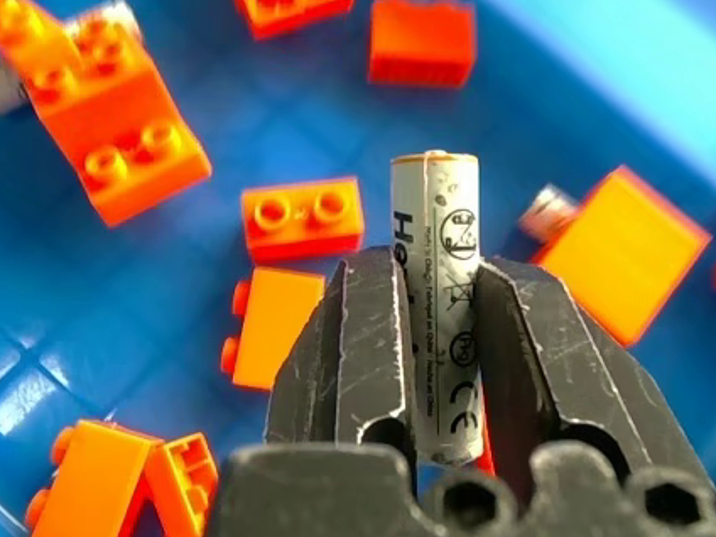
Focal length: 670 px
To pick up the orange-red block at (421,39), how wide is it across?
0.033 meters
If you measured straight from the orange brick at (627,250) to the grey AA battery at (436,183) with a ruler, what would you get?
0.094 meters
